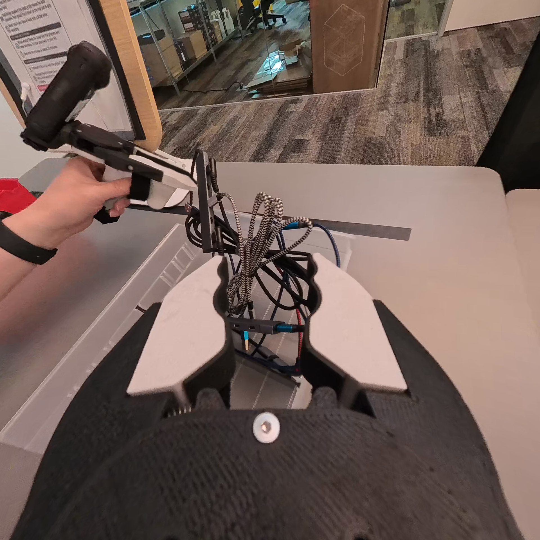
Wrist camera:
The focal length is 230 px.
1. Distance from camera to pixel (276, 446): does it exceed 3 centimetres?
Yes.
